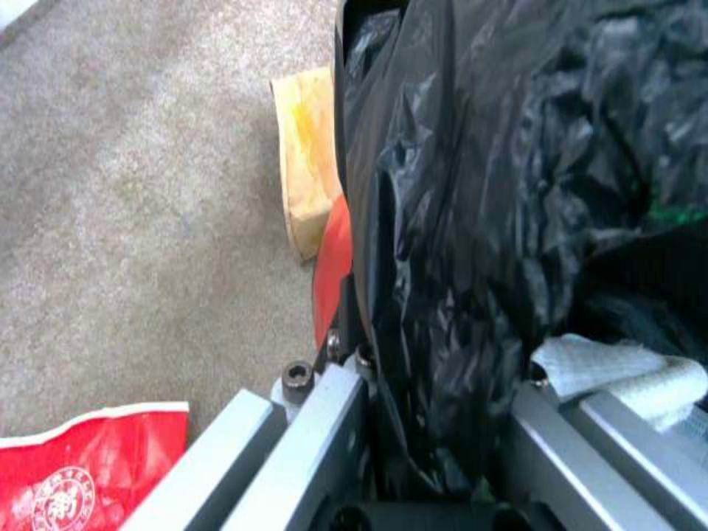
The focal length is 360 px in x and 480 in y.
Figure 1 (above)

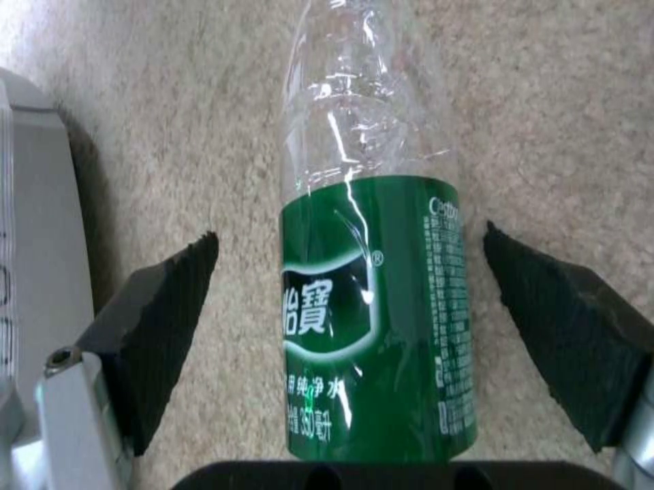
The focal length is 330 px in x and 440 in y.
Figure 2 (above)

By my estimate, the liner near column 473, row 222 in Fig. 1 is 6.8 cm from the camera.
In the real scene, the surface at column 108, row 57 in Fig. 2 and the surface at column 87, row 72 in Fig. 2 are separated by 4.4 cm, point to point.
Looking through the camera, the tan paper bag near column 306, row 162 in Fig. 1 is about 36.1 cm away.
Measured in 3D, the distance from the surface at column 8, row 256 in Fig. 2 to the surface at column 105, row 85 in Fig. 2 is 15.3 cm.
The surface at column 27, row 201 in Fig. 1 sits 34.2 cm from the camera.
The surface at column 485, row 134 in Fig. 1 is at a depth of 6.7 cm.
